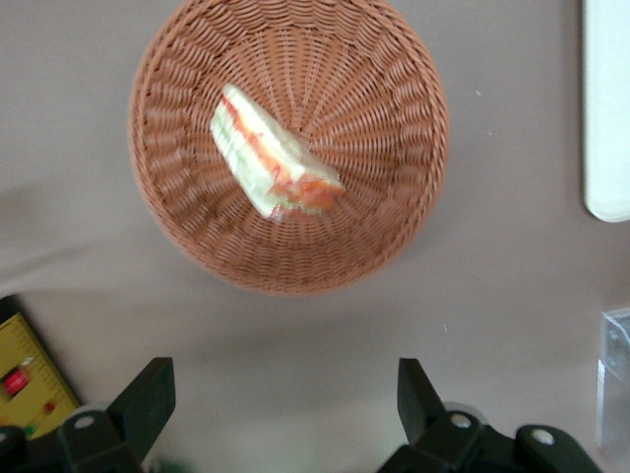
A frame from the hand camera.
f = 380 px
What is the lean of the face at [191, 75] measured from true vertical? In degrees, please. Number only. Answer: 32
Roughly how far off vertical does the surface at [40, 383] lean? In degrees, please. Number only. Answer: 1
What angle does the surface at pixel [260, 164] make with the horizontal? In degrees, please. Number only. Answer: 49
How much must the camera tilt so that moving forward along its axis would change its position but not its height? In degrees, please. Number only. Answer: 70
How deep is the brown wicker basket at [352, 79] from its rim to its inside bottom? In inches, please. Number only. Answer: 1.8
